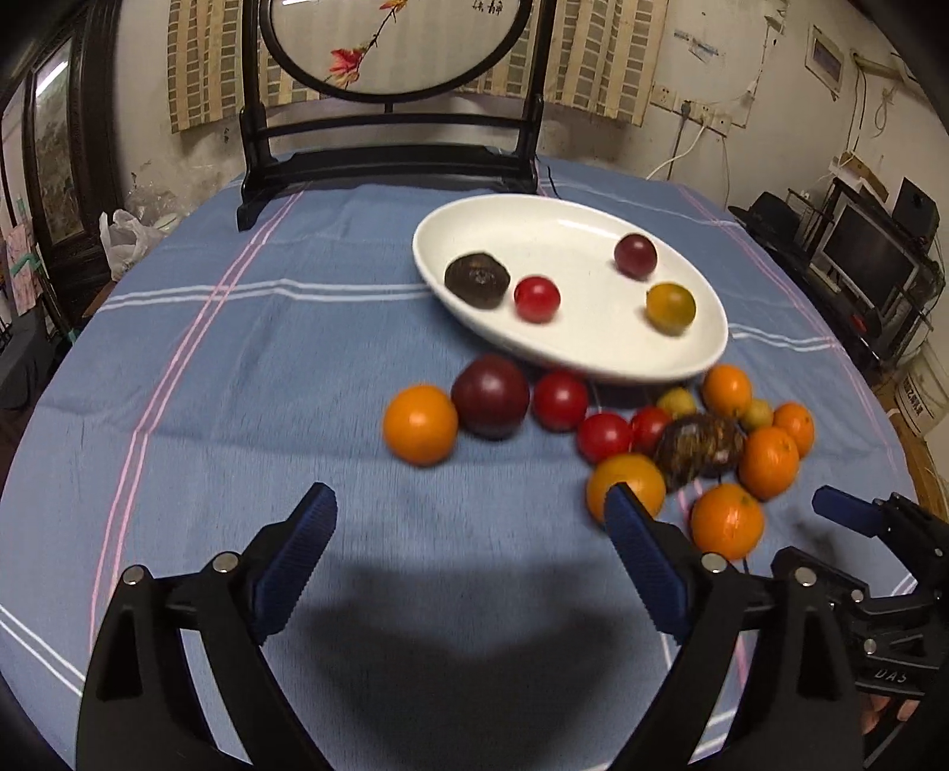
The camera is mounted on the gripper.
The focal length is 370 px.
Can I get the width of the yellow-orange tomato at (420, 424)? In cm, please. Answer: 3.4
Ranking the red tomato at (561, 400) and the white plate by distance from the camera, which comes out farther? Answer: white plate
If I drew a straight line from the red tomato at (561, 400) to the white plate at (601, 335), how long would it be? In cm, please. Answer: 8.7
